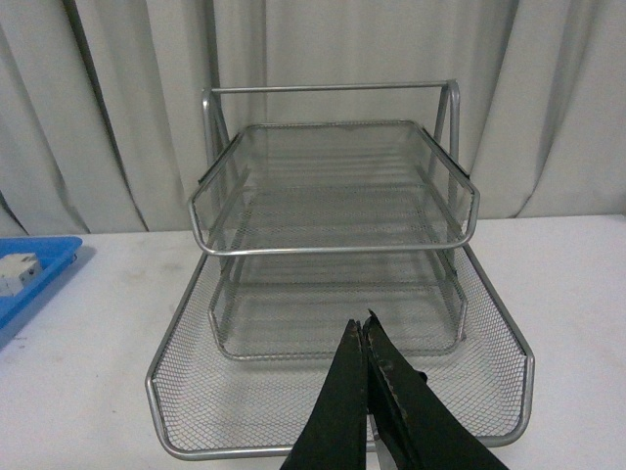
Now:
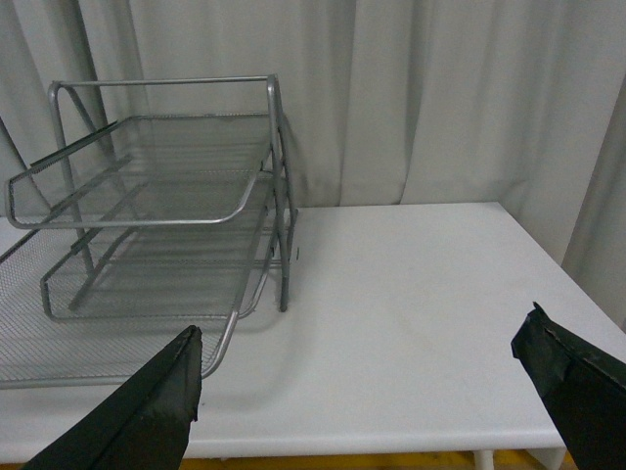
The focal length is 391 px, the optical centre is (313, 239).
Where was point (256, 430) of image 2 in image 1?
out of view
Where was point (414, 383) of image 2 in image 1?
hidden
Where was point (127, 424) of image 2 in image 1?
on the gripper
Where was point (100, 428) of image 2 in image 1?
on the gripper
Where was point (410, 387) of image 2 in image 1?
hidden
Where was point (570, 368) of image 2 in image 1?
on the gripper
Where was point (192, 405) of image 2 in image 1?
on the gripper
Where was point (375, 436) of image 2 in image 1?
out of view
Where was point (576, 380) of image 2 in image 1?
on the gripper
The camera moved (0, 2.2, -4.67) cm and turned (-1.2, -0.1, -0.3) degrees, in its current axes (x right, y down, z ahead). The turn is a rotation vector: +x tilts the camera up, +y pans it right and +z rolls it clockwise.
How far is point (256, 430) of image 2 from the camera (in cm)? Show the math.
Same point in image 1: out of view, so can't triangulate
Depth by eye ≈ 36.1 cm
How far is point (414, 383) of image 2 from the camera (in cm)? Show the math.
Same point in image 1: hidden, so can't triangulate
Depth by eye ≈ 40.1 cm
